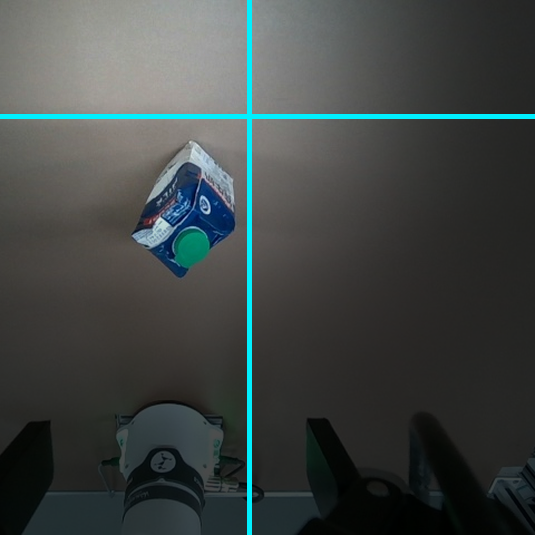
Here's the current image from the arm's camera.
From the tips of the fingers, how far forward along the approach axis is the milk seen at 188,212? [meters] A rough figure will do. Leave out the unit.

0.22

